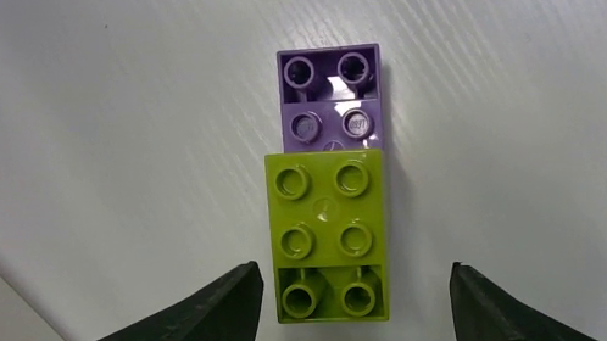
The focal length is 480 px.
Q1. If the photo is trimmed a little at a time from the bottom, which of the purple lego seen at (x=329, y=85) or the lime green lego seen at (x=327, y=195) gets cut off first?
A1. The lime green lego

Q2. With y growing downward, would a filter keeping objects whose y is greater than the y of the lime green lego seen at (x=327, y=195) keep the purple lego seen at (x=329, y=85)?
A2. No

